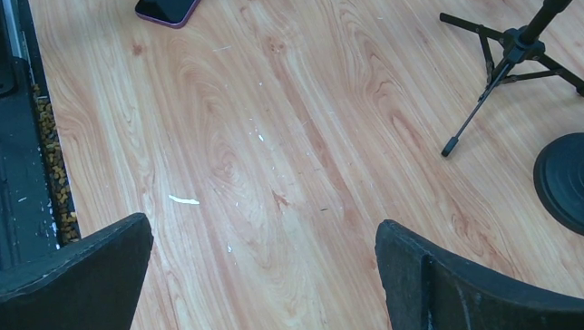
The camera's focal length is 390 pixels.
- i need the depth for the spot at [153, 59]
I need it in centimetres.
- Roughly 47 centimetres.
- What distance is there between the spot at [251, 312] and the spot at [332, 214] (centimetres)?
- Straight line: 12 centimetres.
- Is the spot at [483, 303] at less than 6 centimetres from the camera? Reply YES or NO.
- NO
